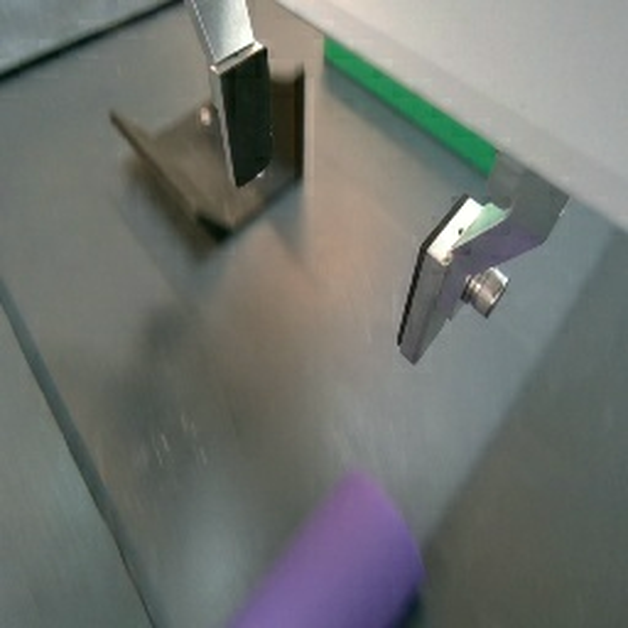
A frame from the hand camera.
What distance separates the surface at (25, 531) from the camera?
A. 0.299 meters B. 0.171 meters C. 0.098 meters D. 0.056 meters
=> B
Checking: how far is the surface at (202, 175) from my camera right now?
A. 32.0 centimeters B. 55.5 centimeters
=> A
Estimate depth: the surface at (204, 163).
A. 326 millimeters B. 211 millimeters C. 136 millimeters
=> A
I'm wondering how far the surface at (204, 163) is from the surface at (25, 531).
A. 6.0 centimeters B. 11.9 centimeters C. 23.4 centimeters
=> C
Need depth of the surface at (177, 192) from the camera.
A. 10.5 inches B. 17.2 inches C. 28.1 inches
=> A
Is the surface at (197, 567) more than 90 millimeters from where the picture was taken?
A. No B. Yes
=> B
